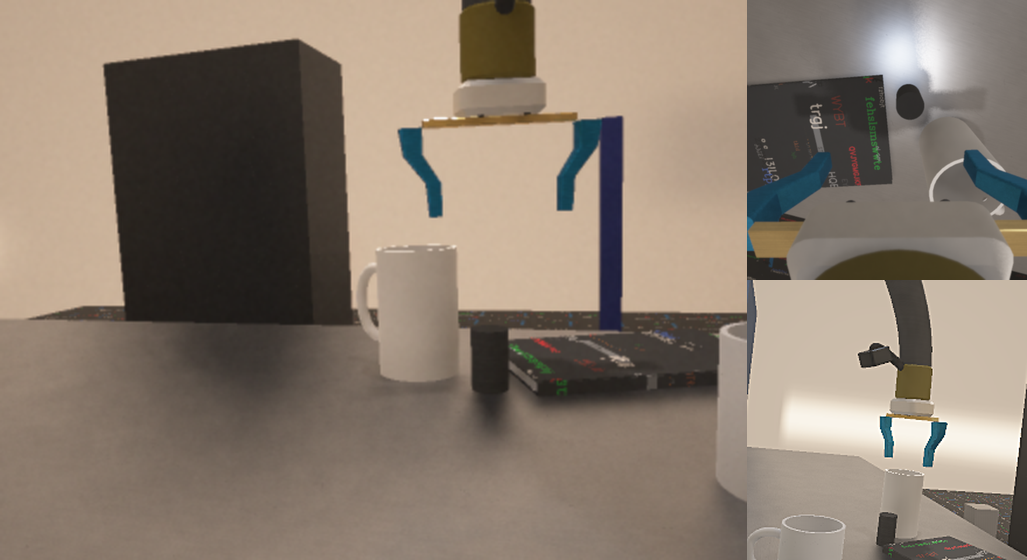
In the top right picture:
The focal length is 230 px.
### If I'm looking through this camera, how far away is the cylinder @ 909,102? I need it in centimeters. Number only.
22.9

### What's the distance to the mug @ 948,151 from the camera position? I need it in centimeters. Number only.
20.3

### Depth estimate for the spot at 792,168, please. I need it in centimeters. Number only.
30.9

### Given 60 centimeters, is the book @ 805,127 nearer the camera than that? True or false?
True

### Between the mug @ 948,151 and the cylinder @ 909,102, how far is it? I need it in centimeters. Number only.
6.4

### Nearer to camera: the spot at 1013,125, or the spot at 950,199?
spot at 950,199

